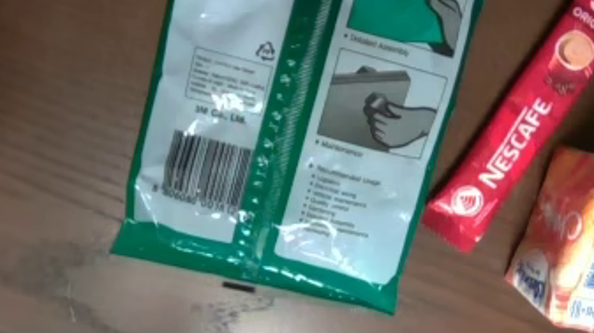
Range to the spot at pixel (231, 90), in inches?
10.0 inches
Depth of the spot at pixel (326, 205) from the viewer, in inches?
10.2 inches
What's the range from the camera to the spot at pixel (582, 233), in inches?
9.1 inches
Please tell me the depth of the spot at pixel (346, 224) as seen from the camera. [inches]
10.3 inches
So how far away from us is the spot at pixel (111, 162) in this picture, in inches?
10.8 inches
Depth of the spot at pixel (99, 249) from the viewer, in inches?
11.1 inches
